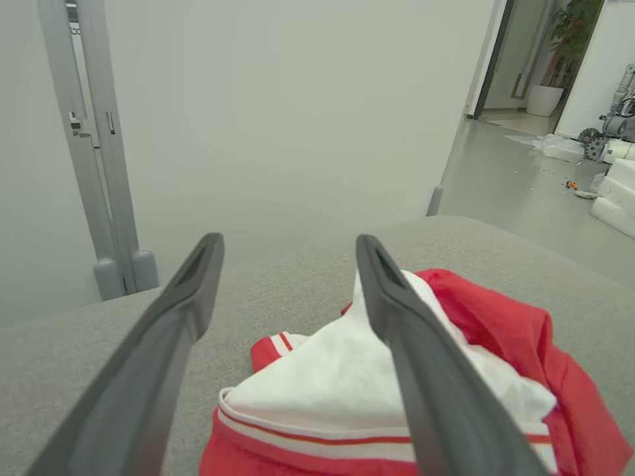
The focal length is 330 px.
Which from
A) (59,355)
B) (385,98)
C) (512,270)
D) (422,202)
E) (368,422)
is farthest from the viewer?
(422,202)

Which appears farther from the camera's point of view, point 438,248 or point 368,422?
point 438,248

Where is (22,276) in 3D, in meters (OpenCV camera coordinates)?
(-0.489, 0.066, 0.477)

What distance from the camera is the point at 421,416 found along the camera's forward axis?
0.213 feet

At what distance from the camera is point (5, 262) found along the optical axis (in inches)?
17.79

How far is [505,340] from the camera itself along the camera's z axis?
17.0 centimetres

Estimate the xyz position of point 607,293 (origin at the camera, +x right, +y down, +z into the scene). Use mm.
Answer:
(369, 71, 444)

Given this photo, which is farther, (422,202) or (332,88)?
(422,202)

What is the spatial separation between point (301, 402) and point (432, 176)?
1.020m

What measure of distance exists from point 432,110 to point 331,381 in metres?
0.919

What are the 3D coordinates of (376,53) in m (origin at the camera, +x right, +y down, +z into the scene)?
(0.130, -0.408, 0.713)

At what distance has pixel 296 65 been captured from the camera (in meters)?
0.607

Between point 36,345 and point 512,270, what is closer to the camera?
point 36,345

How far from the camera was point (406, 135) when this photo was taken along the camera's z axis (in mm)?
897

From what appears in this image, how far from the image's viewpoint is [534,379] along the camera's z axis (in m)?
0.161

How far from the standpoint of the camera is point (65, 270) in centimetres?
51.7

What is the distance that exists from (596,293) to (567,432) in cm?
36.8

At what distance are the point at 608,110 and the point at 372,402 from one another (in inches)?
164.03

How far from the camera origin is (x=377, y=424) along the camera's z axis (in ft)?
0.492

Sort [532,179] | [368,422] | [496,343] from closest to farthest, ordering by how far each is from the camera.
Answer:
[368,422] < [496,343] < [532,179]

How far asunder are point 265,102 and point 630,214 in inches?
74.03

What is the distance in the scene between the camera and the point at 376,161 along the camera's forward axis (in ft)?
2.869

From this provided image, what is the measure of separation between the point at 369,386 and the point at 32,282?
61.0cm
